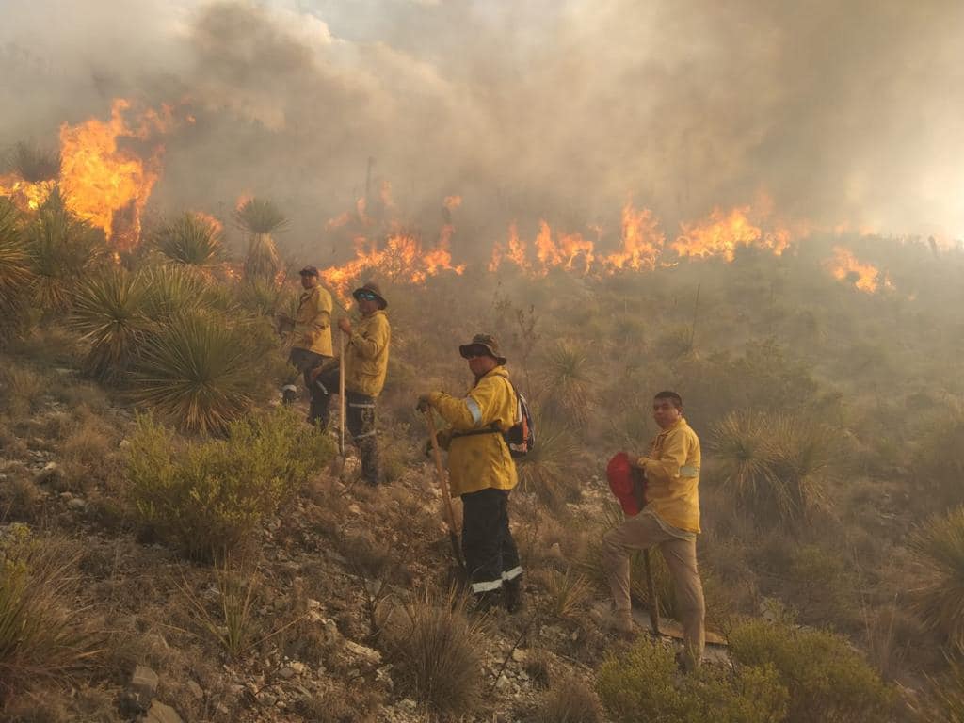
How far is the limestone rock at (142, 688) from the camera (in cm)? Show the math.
Edges: (144, 665), (144, 707)
Real span ~ 17.7 cm
Span in the image = 707 - 665 = 42 px
Focal length ~ 510 px
Depth = focal length * real span / span in the image = 510 * 17.7 / 42 = 214.9 cm
